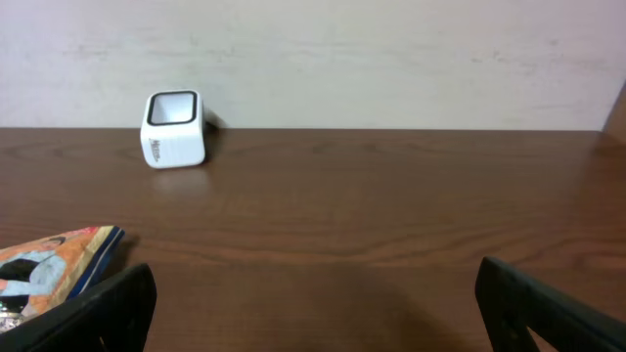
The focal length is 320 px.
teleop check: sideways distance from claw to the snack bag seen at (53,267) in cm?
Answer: 20.3 cm left
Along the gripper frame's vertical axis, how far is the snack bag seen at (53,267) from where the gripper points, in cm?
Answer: 9.8 cm down
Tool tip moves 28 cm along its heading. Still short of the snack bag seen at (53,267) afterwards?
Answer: no
